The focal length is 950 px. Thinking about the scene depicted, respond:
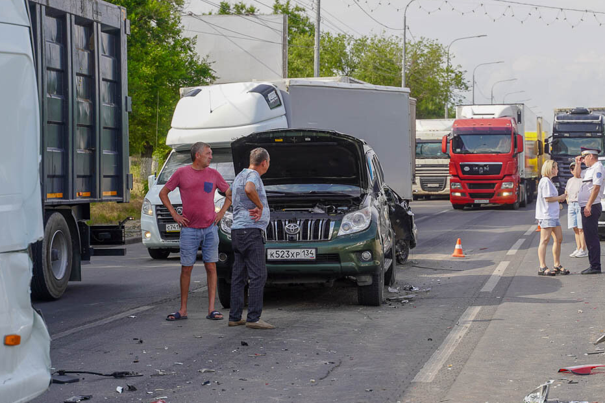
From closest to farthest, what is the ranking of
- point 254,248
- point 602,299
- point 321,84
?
point 254,248 < point 602,299 < point 321,84

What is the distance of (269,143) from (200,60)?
4477cm

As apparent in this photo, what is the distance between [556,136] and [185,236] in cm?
3425

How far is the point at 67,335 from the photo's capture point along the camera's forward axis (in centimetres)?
905

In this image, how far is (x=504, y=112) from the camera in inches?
1347

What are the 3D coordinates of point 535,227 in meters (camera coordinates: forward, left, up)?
(24.30, -6.01, -0.67)

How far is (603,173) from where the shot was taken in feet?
45.4

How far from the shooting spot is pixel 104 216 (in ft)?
81.6

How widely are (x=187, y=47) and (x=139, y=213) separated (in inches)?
541

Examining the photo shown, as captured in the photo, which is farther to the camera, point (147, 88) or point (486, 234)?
point (147, 88)

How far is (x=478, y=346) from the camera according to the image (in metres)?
8.24

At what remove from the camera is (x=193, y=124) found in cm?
1707

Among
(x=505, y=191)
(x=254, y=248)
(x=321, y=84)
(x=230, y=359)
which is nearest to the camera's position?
(x=230, y=359)

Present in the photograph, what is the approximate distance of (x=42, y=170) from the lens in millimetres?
11013

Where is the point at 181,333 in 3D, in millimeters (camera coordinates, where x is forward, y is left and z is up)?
(9124, 1162, -1265)

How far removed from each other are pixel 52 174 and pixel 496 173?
76.3 ft

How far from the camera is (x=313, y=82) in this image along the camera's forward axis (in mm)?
18962

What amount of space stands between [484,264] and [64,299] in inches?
271

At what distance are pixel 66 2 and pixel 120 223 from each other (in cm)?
317

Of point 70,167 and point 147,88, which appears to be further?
point 147,88

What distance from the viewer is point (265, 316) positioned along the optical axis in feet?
33.6

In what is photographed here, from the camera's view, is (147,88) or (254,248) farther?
(147,88)

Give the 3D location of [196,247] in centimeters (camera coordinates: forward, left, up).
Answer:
(994, 111, -48)
